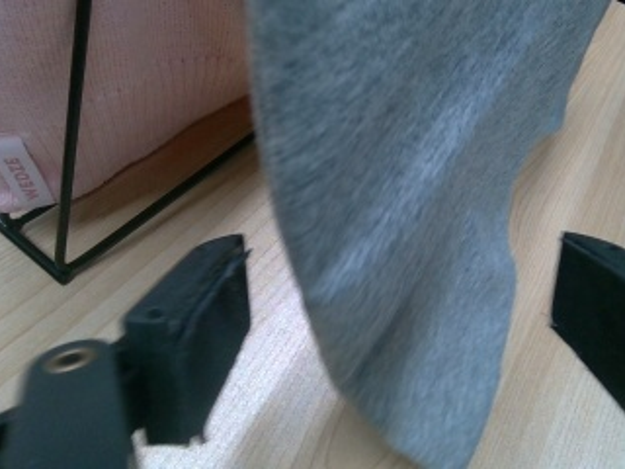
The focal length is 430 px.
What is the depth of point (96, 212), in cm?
18.7
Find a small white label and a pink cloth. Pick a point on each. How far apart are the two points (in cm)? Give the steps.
Small white label: at (6, 149), depth ≈ 14.0 cm
Pink cloth: at (166, 45), depth ≈ 15.5 cm
Difference in the image plane ≈ 6.2 cm
Depth difference = 15.5 − 14.0 = 1.5 cm
Straight-line distance = √(difference in the image plane² + depth difference²) = √(6.2² + 1.5²) = 6.4 cm
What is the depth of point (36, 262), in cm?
16.8
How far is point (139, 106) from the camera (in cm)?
16.7
